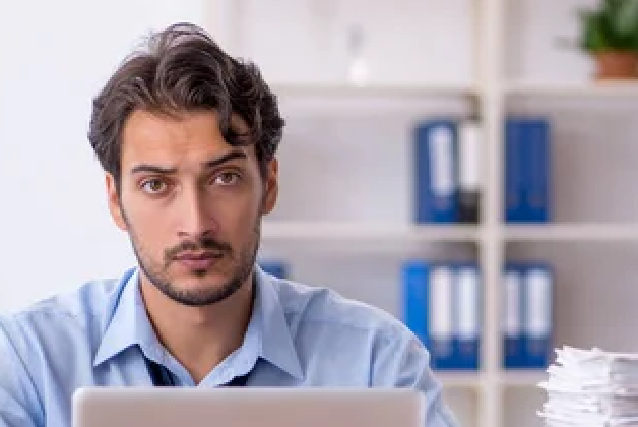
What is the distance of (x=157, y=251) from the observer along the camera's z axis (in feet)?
8.19

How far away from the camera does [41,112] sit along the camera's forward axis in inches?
199

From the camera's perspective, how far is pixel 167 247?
2490mm

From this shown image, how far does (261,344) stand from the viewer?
2532mm

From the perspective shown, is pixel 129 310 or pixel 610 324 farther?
pixel 610 324

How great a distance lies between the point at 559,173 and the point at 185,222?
2845mm

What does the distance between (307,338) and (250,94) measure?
0.38 meters

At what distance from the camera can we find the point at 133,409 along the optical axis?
183 cm

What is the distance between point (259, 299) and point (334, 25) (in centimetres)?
268

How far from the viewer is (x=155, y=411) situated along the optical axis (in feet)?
6.02

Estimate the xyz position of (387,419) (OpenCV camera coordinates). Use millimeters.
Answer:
(74, 223, 1870)

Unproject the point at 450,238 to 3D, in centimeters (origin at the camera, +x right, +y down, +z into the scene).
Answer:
(38, 7, 498)

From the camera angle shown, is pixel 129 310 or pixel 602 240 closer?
pixel 129 310

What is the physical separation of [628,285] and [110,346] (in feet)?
9.59

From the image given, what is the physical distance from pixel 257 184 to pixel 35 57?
2.65m

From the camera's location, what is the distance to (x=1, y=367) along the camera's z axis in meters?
2.47

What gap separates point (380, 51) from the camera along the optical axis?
5.16 meters

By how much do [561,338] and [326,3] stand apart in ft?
3.99

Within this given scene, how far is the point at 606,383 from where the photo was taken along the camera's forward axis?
180 centimetres

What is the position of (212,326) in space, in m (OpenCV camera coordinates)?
(-0.16, 0.17, 2.57)

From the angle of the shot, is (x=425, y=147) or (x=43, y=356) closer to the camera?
(x=43, y=356)
